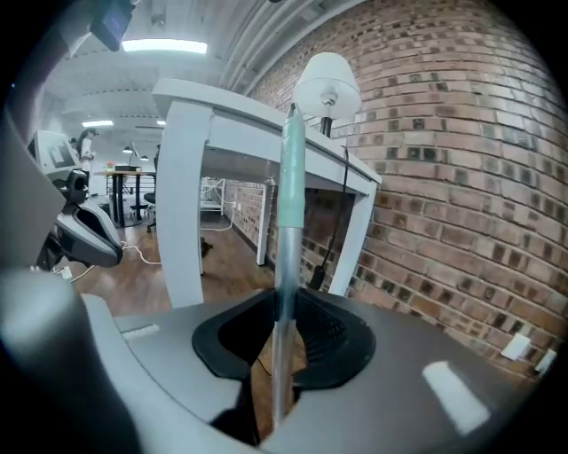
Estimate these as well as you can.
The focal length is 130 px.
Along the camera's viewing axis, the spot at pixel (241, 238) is 1.70 m out.
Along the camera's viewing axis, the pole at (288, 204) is 0.10 m out.
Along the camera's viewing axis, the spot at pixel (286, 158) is 0.11 m out.
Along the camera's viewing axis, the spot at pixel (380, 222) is 0.45 m out.
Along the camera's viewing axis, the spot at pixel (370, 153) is 0.46 m out.
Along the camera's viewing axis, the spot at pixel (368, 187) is 0.39 m out.
